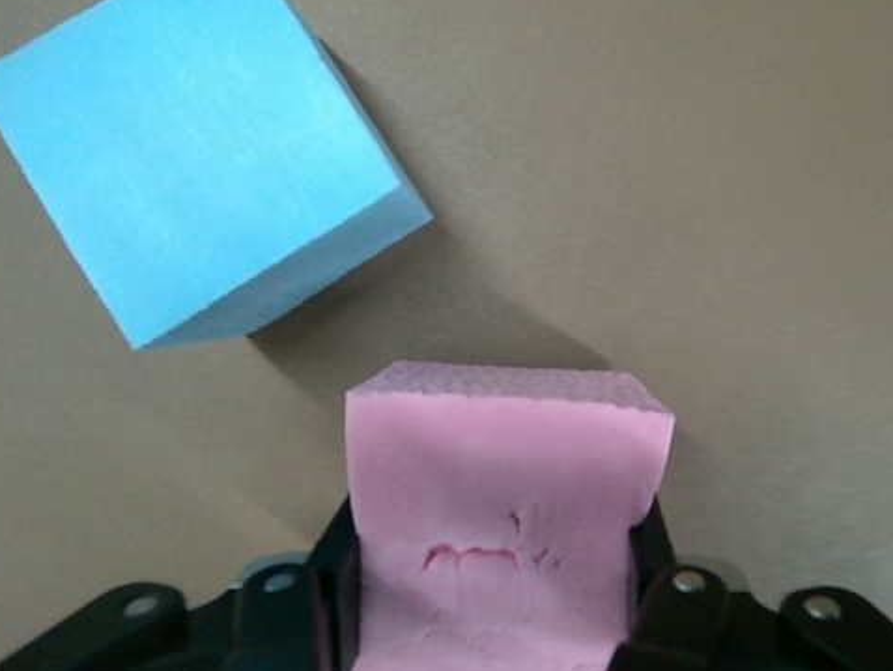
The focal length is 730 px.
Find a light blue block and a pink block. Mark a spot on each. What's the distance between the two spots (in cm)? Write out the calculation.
Light blue block: pixel (187, 161), depth ≈ 13.5 cm
Pink block: pixel (501, 535), depth ≈ 13.6 cm
Offset across the image ≈ 9.2 cm
Depth offset = 13.6 - 13.5 = 0.1 cm
Total distance = sqrt(offset across the image^2 + depth offset^2) = sqrt(9.2^2 + 0.1^2) = 9.2 cm
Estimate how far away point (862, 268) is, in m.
0.203
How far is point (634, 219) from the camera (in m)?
0.200
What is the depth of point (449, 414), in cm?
13.4
